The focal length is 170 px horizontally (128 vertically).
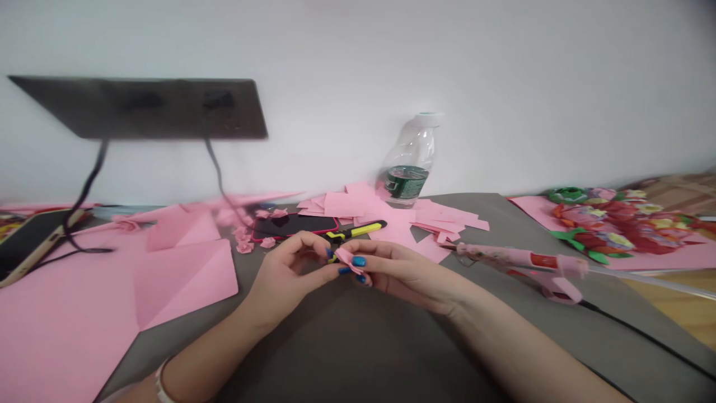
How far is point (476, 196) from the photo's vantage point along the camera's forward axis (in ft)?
1.482

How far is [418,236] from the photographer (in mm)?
326

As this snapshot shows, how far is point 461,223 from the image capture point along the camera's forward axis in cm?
34.4

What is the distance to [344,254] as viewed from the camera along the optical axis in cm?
16.8

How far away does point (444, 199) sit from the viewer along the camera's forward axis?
42.9 centimetres

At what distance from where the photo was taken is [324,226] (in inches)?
12.66

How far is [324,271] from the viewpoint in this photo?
0.531 ft

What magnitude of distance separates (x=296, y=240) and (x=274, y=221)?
0.558 ft

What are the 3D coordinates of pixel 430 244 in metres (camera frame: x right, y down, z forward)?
(0.112, 0.092, 0.311)

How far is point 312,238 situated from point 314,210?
163 millimetres

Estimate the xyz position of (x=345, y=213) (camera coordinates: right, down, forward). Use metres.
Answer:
(-0.026, 0.030, 0.332)

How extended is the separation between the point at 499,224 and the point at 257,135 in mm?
463

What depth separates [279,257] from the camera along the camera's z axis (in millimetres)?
161

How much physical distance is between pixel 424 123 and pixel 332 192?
0.655 ft

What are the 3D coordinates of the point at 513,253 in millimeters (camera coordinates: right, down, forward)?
(173, 81, 244)

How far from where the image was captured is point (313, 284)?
0.158 metres

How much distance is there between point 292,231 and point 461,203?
357mm
